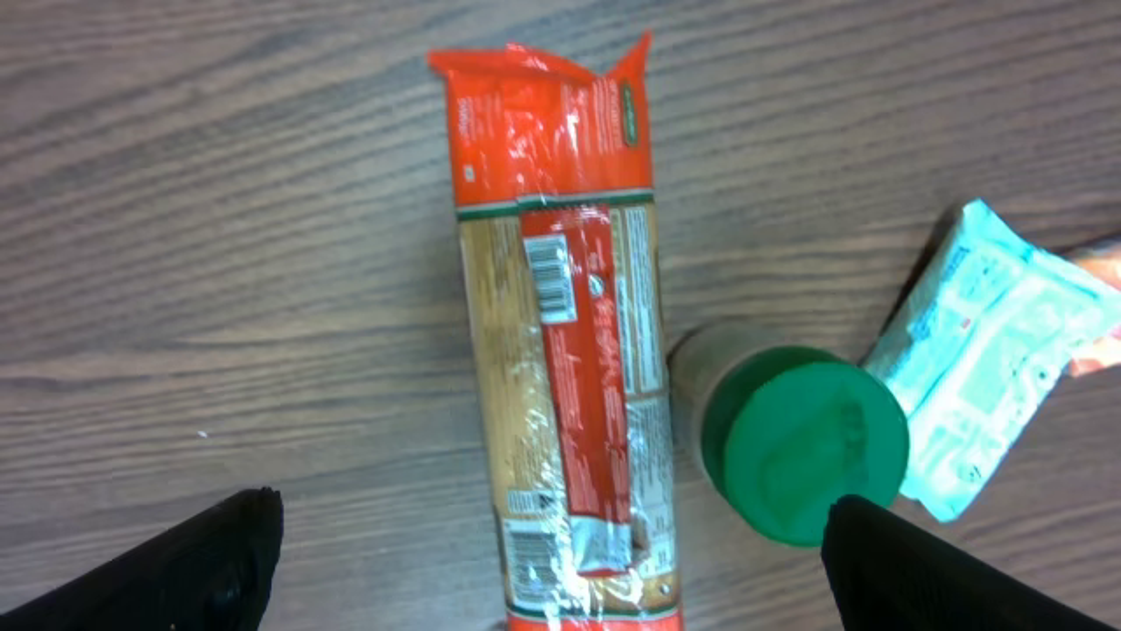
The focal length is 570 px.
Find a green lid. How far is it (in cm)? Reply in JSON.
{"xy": [815, 439], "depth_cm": 18.8}
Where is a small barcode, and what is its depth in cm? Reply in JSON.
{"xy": [547, 248], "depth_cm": 21.3}
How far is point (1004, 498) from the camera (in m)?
0.291
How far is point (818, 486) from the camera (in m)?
0.190
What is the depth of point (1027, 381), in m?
0.252
